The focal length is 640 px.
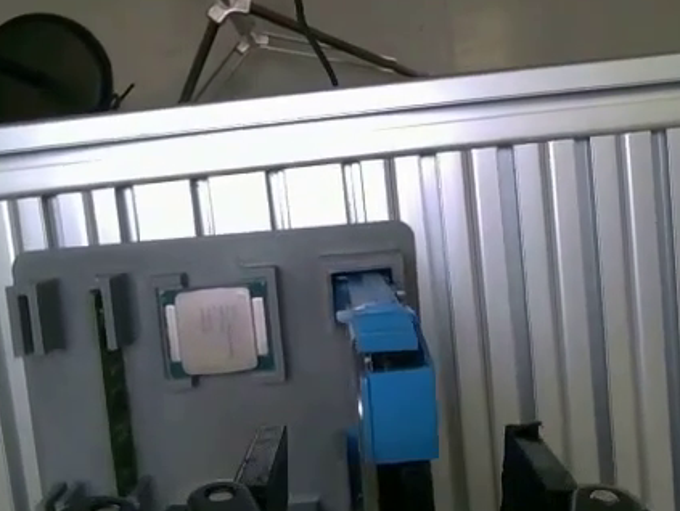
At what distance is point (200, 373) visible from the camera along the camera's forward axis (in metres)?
0.32

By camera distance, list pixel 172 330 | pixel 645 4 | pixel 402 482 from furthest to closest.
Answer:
pixel 645 4, pixel 172 330, pixel 402 482

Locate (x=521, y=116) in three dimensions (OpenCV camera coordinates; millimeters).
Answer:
(94, -72, 328)

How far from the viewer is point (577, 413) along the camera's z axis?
335mm

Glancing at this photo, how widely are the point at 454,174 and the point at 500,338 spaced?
89 mm

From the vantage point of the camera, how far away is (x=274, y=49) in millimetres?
1059

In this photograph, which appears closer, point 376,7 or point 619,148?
point 619,148

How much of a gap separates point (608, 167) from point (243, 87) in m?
0.86

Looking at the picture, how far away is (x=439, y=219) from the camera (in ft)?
1.08

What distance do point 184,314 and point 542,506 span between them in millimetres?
224

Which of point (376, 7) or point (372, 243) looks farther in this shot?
point (376, 7)

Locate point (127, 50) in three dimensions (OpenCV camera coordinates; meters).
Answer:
(-0.380, -0.368, 1.140)

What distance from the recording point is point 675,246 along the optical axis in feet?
1.09

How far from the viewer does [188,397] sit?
0.33 meters

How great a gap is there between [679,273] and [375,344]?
22.5cm

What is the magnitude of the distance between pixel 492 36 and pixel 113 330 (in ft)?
3.26

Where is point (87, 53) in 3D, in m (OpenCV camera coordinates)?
(-0.443, -0.355, 1.116)

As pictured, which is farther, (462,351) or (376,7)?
(376,7)

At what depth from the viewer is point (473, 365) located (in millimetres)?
334

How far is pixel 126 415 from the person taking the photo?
12.91 inches

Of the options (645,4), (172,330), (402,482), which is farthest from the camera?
(645,4)

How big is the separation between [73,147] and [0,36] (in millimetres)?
957

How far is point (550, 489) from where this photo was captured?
0.12 metres
